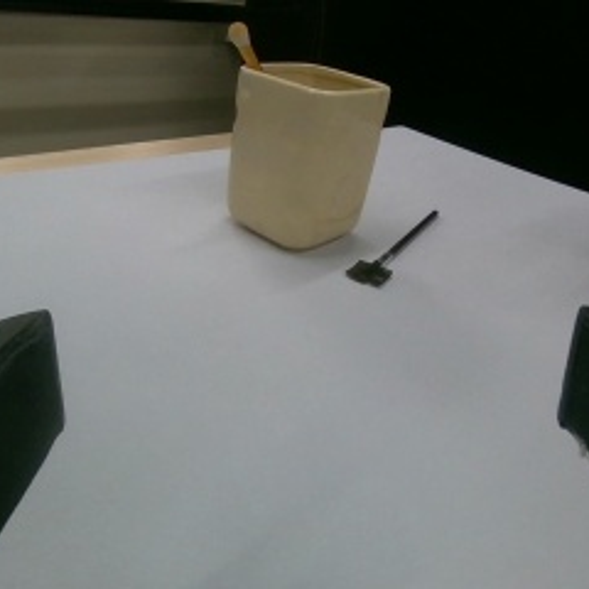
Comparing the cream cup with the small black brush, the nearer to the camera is the cream cup.
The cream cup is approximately 9.9 centimeters in width.
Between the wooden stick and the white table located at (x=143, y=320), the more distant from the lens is the wooden stick.
